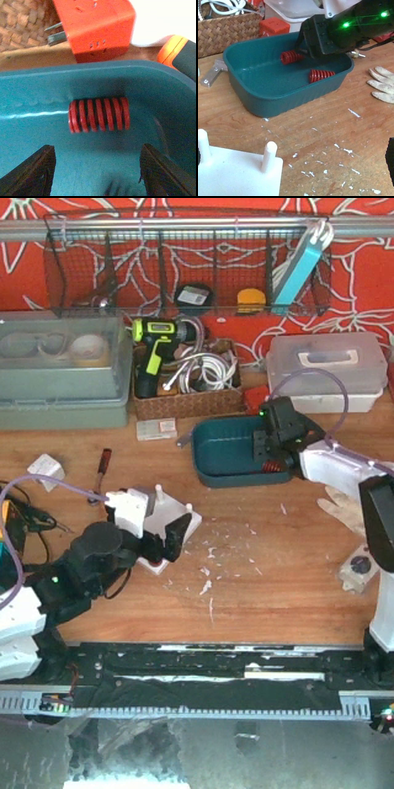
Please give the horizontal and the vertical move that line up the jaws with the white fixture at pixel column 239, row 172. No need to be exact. The sideways and vertical offset from the gripper's axis to the white fixture at pixel column 239, row 172 is 66 mm to the left and 142 mm down.
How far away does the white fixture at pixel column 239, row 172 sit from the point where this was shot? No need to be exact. The photo places the white fixture at pixel column 239, row 172 at a depth of 247 mm.
